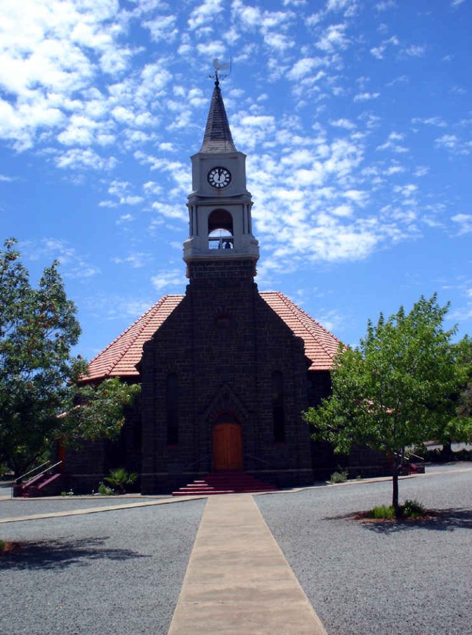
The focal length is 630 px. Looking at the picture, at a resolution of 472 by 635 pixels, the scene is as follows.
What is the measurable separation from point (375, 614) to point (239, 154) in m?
25.8

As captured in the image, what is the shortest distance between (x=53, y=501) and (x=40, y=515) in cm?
554

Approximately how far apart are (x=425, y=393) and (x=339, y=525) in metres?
3.92

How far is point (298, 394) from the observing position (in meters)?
27.6

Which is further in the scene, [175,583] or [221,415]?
[221,415]

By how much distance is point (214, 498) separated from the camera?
75.3ft

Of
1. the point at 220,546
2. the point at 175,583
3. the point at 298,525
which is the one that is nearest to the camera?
the point at 175,583

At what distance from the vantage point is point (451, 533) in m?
13.2

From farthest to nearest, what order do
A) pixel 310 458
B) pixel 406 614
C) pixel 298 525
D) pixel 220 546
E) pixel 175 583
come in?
pixel 310 458, pixel 298 525, pixel 220 546, pixel 175 583, pixel 406 614

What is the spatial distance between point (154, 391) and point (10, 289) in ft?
45.6

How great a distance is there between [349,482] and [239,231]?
40.9ft

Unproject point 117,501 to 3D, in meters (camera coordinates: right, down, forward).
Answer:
(-4.58, 7.11, 24.25)

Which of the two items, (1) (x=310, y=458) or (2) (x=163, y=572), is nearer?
(2) (x=163, y=572)

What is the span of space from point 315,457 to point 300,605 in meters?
22.2

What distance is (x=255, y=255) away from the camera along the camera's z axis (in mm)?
28938

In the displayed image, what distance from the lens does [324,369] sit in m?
29.8

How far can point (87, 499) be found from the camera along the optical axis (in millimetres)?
25609

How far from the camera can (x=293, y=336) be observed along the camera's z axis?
28281 mm

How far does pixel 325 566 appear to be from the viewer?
399 inches

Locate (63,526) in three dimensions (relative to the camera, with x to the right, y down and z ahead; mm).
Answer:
(-4780, 5801, 17406)

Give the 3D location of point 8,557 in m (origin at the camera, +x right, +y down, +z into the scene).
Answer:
(-4.53, 4.78, 12.49)

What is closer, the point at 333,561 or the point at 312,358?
the point at 333,561

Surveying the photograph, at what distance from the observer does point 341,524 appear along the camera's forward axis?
49.2 feet
